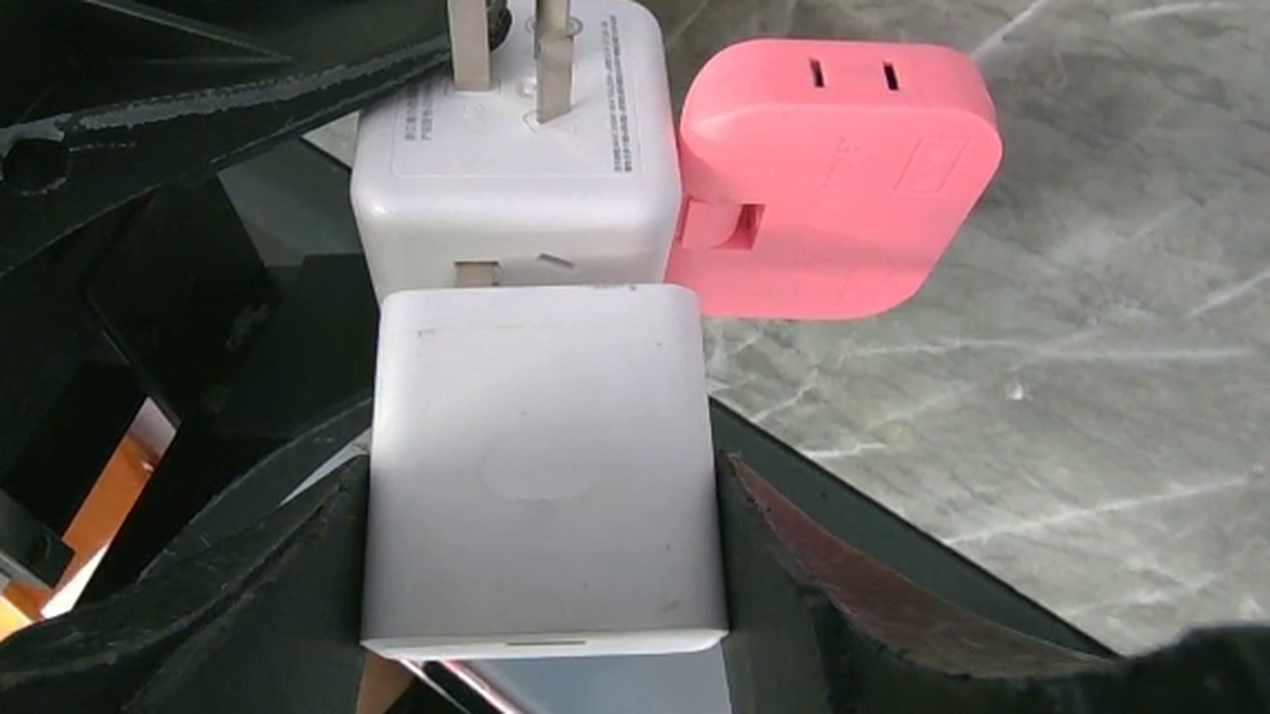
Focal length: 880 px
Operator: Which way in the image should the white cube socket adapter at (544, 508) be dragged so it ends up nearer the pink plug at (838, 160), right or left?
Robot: right
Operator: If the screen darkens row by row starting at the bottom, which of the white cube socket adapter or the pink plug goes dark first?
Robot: the white cube socket adapter
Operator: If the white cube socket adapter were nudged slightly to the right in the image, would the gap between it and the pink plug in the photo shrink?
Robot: yes
